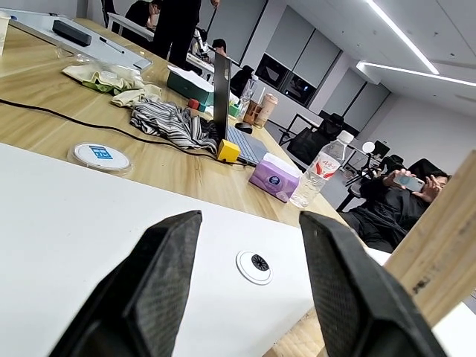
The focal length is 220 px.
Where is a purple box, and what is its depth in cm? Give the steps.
Position in the image: (275, 176)
Opposite edges: (257, 165), (295, 188)
Size in the image = sqrt((295 - 257)^2 + (188 - 165)^2) = 44 px
Real size: about 11.8 cm
Depth = focal length * real size / size in the image = 220 * 11.8 / 44 = 59.0 cm
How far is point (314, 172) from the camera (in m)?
0.579
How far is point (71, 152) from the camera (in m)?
0.343
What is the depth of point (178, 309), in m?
0.074
